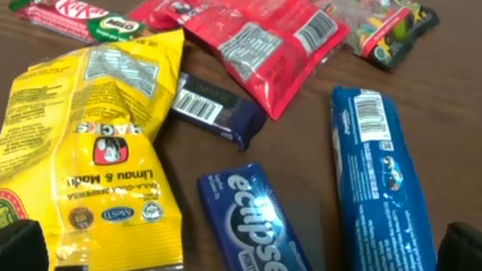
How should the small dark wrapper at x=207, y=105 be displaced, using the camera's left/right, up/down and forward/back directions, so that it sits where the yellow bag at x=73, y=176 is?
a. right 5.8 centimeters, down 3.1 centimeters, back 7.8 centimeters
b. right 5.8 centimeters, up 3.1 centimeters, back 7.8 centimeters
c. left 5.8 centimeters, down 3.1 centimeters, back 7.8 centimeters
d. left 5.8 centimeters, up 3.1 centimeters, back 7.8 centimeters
c
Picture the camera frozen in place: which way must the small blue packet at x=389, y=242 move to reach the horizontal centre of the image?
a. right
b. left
b
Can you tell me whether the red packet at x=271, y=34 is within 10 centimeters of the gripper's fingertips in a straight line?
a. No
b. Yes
a
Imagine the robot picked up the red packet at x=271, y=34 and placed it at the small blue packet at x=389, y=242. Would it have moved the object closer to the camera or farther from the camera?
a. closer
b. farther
a
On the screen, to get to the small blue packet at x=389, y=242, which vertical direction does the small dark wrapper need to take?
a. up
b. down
b
